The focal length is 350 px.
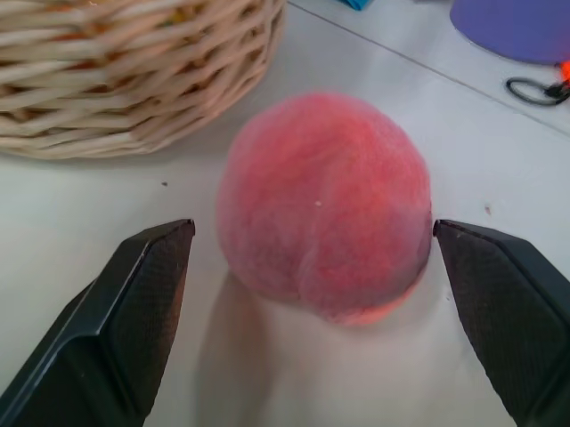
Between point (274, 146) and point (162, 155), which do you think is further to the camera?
point (162, 155)

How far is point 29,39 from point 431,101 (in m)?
0.17

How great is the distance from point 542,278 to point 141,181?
125mm

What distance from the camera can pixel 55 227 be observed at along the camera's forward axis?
122 millimetres

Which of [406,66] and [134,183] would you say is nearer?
[134,183]

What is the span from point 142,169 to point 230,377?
0.08 meters

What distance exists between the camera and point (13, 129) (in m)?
0.12

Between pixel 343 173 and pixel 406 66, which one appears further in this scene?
pixel 406 66

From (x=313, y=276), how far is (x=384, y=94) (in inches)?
5.21

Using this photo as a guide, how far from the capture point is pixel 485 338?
0.250ft

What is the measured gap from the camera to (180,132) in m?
0.14

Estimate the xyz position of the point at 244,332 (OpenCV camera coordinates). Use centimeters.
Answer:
(-1.1, 3.6, 10.6)

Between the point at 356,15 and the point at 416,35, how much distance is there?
0.04 m

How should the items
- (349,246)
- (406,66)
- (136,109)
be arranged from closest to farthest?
(349,246) < (136,109) < (406,66)

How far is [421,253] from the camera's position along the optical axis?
0.308ft

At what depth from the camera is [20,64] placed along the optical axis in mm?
93

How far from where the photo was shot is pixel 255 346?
4.09 inches

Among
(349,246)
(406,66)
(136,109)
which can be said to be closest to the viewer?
(349,246)

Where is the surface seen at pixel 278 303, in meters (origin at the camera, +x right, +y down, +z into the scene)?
(-0.001, 0.028, 0.110)

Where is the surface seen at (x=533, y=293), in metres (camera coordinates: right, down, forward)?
(0.046, 0.014, 0.063)

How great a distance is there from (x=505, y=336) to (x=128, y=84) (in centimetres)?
11.9

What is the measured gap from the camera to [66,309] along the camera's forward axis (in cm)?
6.2

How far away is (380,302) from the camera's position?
94 mm
